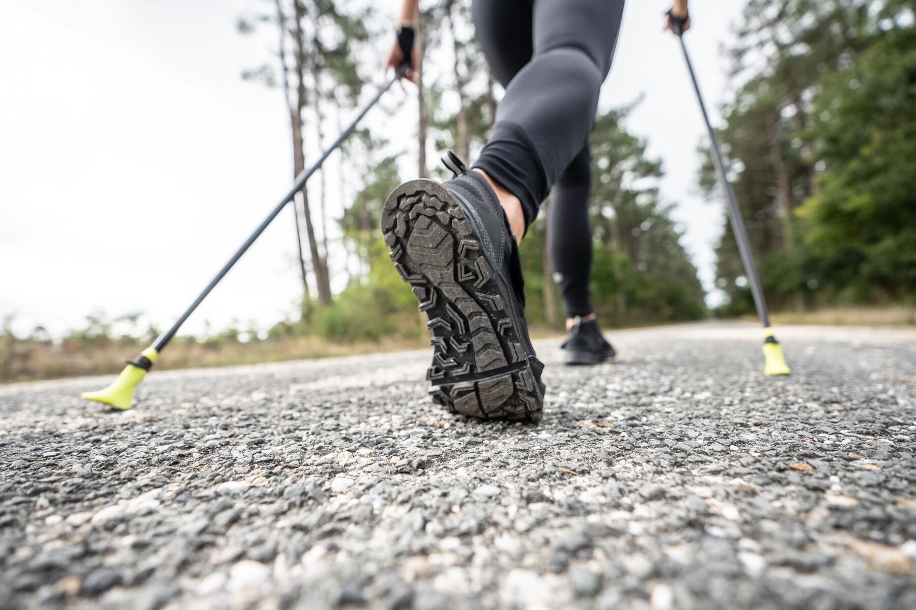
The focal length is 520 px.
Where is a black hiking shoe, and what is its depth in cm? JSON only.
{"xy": [466, 294], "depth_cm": 44.6}
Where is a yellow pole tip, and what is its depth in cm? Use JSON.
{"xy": [119, 389], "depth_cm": 62.1}
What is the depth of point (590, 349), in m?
0.900
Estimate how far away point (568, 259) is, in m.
0.845
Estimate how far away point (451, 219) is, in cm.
43.6
